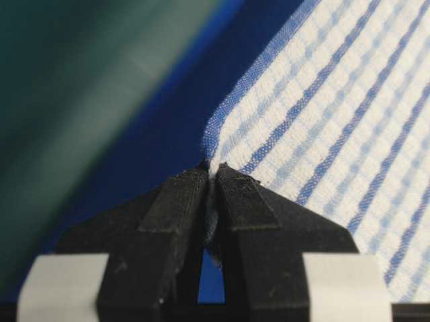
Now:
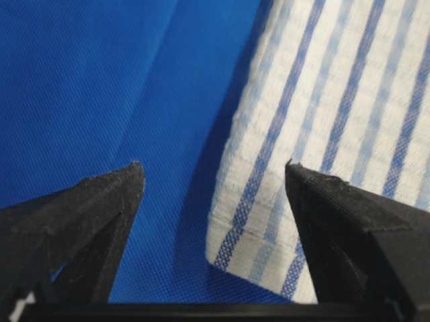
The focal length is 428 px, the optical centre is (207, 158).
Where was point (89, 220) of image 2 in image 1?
on the gripper
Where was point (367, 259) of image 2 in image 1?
on the gripper
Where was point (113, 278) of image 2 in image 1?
on the gripper
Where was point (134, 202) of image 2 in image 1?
on the gripper
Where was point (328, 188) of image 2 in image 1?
on the gripper
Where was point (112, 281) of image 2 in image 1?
on the gripper
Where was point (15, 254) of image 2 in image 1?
on the gripper
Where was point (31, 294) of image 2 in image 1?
on the gripper
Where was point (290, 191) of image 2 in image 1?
on the gripper
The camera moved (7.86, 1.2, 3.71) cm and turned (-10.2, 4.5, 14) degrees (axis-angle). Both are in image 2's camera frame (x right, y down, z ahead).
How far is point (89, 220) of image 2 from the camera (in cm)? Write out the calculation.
In image 1: it moves with the camera, so can't triangulate
Depth by eye ≈ 11.4 cm
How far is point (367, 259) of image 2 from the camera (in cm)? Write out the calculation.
In image 1: it moves with the camera, so can't triangulate
Depth by eye ≈ 9.2 cm
